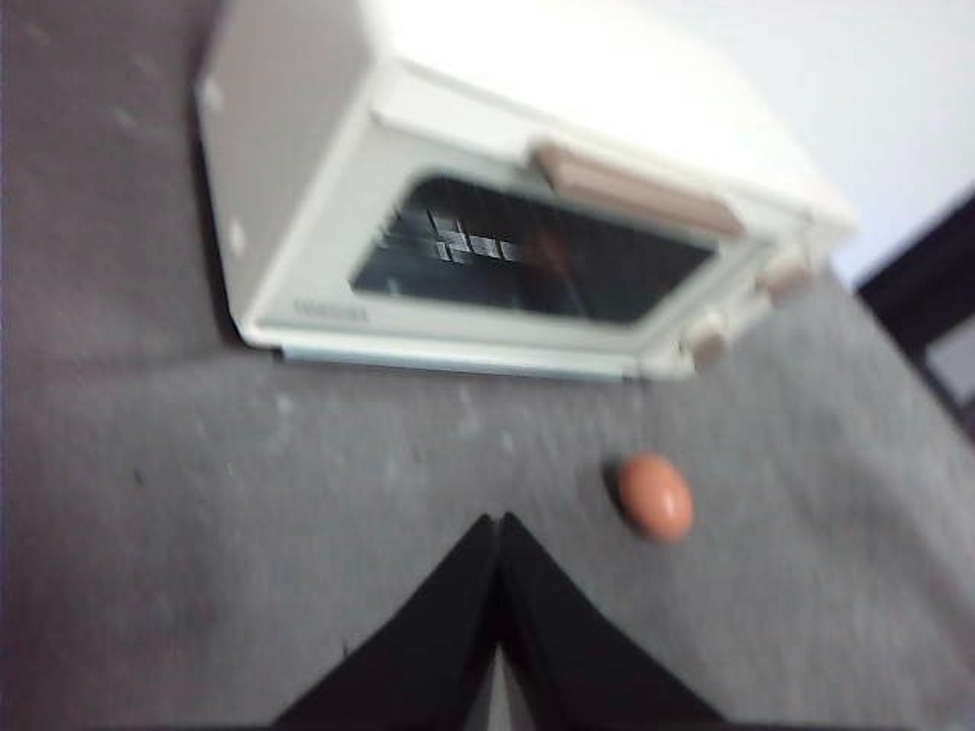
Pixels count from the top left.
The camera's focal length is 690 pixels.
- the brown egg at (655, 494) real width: 5.0 centimeters
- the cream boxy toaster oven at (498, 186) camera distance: 32.2 centimeters
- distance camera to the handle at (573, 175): 29.6 centimeters
